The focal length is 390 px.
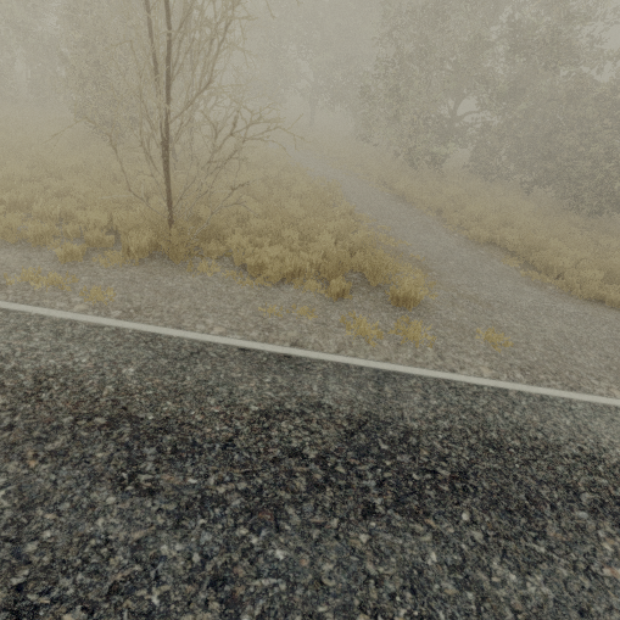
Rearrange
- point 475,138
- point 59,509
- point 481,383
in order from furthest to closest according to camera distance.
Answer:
point 475,138, point 481,383, point 59,509

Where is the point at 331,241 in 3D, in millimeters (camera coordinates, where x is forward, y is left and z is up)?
(9116, -511, 1607)

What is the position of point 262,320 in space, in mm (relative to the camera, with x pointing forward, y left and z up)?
(6039, 738, -165)

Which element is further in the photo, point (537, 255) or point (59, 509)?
point (537, 255)

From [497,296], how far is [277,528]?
711 cm

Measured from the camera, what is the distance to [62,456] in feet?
10.8

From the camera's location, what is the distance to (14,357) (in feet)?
13.9

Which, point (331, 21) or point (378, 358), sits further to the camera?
point (331, 21)

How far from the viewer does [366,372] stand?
507cm

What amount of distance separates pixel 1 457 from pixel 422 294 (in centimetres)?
620

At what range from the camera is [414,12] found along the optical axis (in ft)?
52.6

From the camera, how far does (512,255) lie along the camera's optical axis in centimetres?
1162

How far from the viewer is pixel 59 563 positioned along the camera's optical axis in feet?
8.57

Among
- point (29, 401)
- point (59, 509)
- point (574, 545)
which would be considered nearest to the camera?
point (59, 509)

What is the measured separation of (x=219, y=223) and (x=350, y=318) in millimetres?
3751

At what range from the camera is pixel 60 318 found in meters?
5.02

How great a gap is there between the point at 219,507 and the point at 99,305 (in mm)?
3834

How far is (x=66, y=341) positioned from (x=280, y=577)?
11.8 feet

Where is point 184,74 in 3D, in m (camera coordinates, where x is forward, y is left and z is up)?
(11.70, 3.82, 7.15)

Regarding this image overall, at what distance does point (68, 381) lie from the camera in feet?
13.3

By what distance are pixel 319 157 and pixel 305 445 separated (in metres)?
19.7

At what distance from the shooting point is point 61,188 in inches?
374

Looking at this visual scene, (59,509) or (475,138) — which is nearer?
(59,509)
